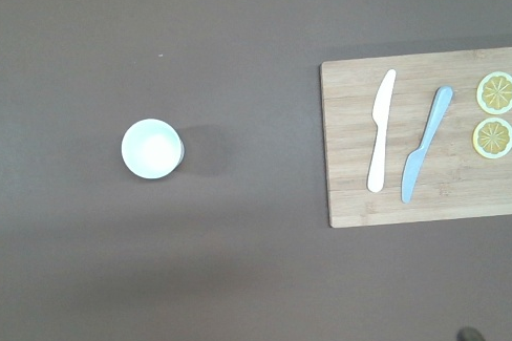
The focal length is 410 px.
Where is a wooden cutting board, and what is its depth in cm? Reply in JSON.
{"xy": [461, 184], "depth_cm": 59.0}
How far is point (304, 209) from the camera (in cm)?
60.5
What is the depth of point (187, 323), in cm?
62.5
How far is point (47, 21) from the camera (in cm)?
58.0
